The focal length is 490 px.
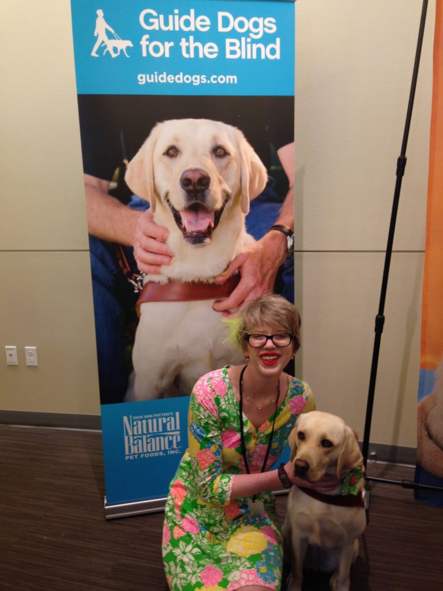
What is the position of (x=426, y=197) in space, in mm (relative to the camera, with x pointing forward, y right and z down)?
(2422, 1008, -481)

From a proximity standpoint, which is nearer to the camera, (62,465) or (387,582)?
(387,582)

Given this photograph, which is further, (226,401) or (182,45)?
(182,45)

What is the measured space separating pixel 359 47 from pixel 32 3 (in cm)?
169

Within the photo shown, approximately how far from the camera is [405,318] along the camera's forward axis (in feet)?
8.35

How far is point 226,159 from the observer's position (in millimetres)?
2102

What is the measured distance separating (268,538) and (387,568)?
0.67 m

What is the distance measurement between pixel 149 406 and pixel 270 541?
2.97 feet

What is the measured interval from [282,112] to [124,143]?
689 mm

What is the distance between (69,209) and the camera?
9.13 feet

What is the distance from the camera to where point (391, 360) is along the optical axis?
8.55ft

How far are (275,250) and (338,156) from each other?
0.65m

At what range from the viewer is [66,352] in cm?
298

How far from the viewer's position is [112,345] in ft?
7.25

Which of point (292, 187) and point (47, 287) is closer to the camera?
point (292, 187)

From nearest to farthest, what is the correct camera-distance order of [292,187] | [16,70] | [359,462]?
[359,462], [292,187], [16,70]

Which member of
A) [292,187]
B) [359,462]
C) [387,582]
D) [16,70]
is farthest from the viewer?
[16,70]

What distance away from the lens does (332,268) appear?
2586mm

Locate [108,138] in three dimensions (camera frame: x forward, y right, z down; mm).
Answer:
(2045, -468, -653)

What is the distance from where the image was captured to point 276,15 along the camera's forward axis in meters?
2.03

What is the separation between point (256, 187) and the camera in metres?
2.18

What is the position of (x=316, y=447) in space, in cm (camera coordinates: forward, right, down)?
(138, 27, 42)

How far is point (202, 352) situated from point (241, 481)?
32.8 inches
